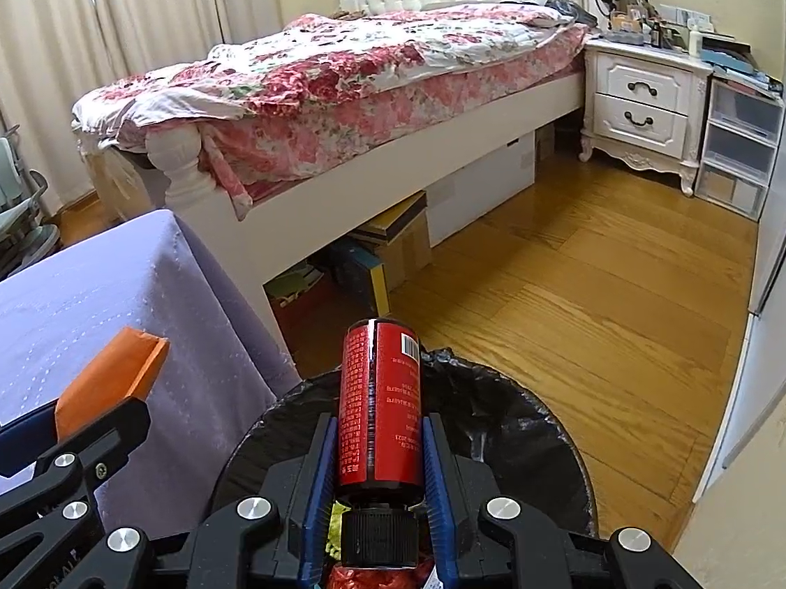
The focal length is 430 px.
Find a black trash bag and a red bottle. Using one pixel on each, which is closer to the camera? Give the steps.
Black trash bag: pixel (498, 423), depth ~ 32.4 cm
Red bottle: pixel (381, 405), depth ~ 11.1 cm
Compare the depths: 11.1 < 32.4
Closer: red bottle
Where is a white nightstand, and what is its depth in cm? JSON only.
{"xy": [645, 95], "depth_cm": 127.1}
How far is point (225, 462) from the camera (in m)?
0.32
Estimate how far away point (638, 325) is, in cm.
95.0
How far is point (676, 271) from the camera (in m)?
1.07
